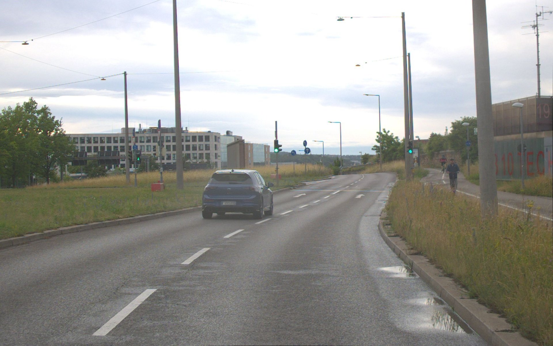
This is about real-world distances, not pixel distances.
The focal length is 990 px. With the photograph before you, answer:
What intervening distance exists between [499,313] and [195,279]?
446 cm

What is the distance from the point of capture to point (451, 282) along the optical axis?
11136 millimetres

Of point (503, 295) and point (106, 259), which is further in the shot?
point (106, 259)

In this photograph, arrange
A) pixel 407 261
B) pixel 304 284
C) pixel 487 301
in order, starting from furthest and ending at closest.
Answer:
pixel 407 261 > pixel 304 284 > pixel 487 301

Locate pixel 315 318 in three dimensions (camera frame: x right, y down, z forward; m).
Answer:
(0.39, 1.40, 9.34)

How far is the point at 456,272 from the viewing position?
466 inches

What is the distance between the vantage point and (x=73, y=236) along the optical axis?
18903mm

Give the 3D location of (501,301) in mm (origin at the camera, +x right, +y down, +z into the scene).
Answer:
(2133, 1227, 9270)

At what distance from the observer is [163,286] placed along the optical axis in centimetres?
1143

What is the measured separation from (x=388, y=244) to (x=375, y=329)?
8.94 metres

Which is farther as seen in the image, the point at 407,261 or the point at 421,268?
the point at 407,261

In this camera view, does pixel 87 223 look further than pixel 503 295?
Yes

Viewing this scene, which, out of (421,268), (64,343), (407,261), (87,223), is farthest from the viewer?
(87,223)

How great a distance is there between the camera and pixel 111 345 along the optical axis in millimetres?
7902

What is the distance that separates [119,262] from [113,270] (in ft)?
2.93

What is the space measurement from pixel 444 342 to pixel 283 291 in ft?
11.8

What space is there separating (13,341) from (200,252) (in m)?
7.76

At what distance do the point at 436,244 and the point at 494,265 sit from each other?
2.95 meters

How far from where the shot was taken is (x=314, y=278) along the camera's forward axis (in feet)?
40.8

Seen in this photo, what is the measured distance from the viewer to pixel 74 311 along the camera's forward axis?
9655 millimetres

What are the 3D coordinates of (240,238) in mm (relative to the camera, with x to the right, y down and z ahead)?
(-644, 1302, 18863)

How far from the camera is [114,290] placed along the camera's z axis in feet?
37.1

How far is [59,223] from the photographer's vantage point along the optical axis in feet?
68.7
